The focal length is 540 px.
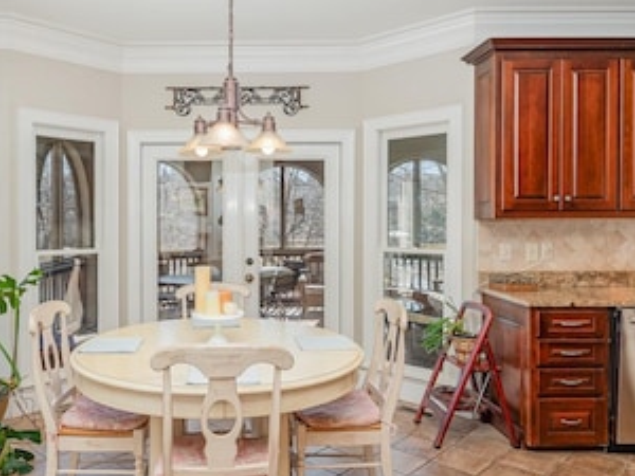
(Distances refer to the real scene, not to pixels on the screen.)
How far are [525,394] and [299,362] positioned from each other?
1.71 meters

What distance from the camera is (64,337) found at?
2578 millimetres

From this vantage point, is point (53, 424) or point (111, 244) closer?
point (53, 424)

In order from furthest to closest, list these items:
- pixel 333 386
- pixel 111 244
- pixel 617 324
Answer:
1. pixel 111 244
2. pixel 617 324
3. pixel 333 386

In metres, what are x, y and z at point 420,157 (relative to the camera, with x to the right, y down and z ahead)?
(0.71, -0.60, 4.16)

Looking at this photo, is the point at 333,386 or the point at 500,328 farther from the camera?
the point at 500,328

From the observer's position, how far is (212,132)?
235 centimetres

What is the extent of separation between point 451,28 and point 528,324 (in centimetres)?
200

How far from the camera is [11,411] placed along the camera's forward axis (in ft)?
11.3

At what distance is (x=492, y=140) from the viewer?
12.0ft

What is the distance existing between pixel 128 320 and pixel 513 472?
272cm

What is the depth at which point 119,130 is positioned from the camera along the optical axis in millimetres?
4004

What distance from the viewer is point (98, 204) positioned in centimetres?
394

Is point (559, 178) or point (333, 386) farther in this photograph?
point (559, 178)

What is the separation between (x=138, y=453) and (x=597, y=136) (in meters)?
3.26

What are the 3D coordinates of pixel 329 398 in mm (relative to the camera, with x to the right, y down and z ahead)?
(22, 618, 2141)

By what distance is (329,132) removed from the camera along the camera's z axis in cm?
425

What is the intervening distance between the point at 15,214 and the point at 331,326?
2490mm

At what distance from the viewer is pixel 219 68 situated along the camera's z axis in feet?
13.4

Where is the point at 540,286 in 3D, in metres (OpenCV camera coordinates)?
(1.43, 0.32, 3.91)

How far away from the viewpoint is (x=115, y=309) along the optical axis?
4.01 m

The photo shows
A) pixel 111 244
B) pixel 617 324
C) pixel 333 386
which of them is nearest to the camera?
pixel 333 386

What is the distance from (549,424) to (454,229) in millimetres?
1336
